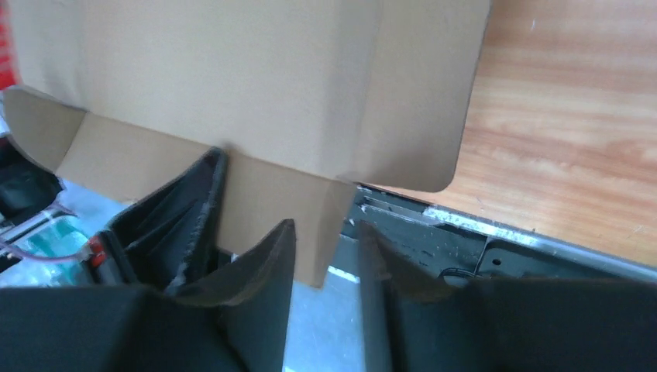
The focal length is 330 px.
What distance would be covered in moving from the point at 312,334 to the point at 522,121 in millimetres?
409

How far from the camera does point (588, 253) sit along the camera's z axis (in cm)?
22.2

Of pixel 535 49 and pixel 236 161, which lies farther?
pixel 236 161

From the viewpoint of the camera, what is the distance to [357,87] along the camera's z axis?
0.176 m

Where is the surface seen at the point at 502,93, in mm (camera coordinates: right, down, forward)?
(104, -53, 193)

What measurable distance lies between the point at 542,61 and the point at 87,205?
0.742m

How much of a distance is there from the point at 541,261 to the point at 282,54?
0.227 m

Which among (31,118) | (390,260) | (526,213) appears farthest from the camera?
(31,118)

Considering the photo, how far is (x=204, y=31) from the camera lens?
7.76 inches

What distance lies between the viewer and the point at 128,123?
24.7cm

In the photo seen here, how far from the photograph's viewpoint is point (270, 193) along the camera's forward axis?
20.2 centimetres

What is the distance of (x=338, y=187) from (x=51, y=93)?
25.3cm

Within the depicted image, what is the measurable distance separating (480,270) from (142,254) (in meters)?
0.246

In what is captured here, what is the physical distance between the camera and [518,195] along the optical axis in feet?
0.732

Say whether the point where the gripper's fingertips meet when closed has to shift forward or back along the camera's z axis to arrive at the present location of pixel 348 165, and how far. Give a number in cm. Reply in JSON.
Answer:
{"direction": "forward", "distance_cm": 4.0}

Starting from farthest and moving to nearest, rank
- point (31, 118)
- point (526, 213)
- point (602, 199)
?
1. point (31, 118)
2. point (526, 213)
3. point (602, 199)

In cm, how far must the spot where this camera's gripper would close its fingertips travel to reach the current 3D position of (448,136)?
7.7

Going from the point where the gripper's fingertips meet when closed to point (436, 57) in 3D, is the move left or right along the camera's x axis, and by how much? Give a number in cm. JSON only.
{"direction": "right", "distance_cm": 5.7}

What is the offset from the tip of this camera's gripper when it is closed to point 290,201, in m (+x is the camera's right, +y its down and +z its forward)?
(-0.015, -0.008, 0.051)

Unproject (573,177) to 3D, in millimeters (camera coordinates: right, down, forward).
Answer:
(151, -4, 200)

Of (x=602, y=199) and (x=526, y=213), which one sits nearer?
(x=602, y=199)

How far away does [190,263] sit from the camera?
17.8 centimetres

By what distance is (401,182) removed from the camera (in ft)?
0.582

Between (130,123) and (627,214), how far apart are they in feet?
1.103

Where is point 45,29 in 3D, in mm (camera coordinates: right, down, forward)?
(-209, -116, 246)

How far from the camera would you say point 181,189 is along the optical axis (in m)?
0.206

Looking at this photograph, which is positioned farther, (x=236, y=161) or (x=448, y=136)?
(x=236, y=161)
